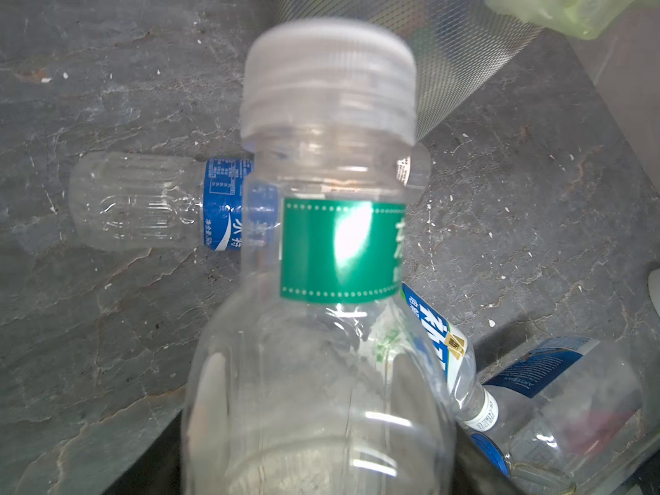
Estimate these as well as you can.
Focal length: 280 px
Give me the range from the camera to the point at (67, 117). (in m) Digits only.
0.211
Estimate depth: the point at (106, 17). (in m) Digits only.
0.245
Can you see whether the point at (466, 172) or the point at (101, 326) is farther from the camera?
point at (466, 172)
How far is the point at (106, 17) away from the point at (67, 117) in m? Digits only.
0.112
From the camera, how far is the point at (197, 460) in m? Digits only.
0.064
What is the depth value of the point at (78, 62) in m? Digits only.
0.225
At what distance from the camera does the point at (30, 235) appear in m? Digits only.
0.184
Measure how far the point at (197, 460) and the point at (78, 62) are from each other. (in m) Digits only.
0.320
